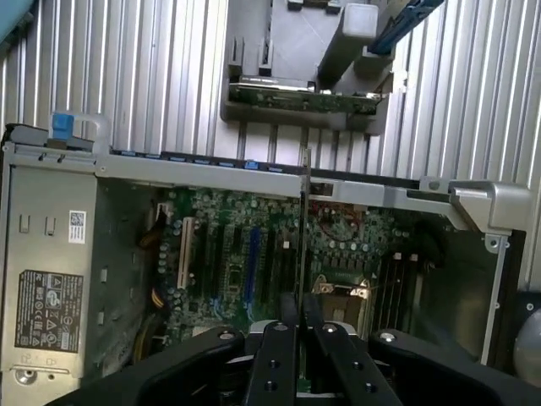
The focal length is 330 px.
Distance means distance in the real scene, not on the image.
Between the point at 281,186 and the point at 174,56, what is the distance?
26.6cm

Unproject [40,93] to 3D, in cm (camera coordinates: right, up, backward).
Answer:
(-28.7, 14.2, -41.1)

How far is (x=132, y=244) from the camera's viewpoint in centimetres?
34.7

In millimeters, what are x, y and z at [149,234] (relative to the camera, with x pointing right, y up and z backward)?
(-124, -29, -340)

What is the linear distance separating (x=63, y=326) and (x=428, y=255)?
377mm

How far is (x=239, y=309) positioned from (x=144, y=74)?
0.32 metres

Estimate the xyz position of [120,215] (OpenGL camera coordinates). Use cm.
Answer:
(-13.8, -0.8, -30.7)

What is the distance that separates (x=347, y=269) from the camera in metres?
0.41

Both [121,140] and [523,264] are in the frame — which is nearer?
[121,140]

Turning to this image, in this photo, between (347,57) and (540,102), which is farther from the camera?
(540,102)

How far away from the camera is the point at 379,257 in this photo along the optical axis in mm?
413

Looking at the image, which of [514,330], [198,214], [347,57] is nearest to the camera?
[347,57]

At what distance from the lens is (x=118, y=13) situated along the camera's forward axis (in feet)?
1.34

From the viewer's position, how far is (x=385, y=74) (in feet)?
1.33

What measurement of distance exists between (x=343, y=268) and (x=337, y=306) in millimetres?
49

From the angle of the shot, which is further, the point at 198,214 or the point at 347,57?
the point at 198,214

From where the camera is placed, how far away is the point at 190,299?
0.41 m

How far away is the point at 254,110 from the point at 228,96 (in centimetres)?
4.4

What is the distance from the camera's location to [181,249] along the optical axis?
0.40m

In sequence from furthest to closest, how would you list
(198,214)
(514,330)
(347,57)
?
1. (514,330)
2. (198,214)
3. (347,57)

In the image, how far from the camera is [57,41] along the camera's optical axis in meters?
0.41

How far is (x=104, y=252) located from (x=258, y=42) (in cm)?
29.8

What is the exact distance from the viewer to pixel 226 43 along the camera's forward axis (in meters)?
0.41
